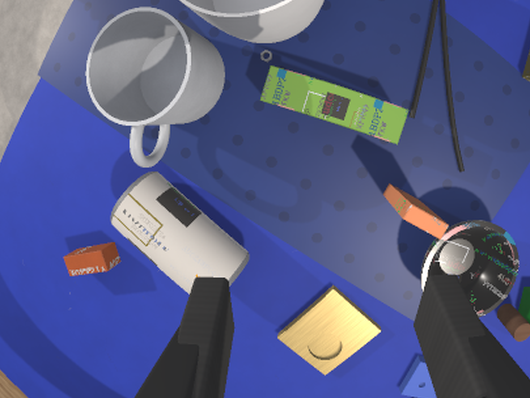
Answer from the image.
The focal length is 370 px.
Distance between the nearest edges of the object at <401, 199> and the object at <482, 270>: 2.0cm
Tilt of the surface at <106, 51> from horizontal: 90 deg
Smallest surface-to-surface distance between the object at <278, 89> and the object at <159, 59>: 4.5cm
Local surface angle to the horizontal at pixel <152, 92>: 0 deg
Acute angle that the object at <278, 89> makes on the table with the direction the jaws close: 17 deg
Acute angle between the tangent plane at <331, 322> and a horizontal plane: 0 deg
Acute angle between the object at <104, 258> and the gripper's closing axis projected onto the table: 12 deg
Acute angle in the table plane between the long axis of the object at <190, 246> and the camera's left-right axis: 40 deg
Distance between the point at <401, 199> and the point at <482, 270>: 13.9cm
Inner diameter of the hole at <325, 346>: 3.6cm
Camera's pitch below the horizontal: 75 deg
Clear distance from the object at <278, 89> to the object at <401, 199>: 3.9cm
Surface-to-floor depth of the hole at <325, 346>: 0.5cm
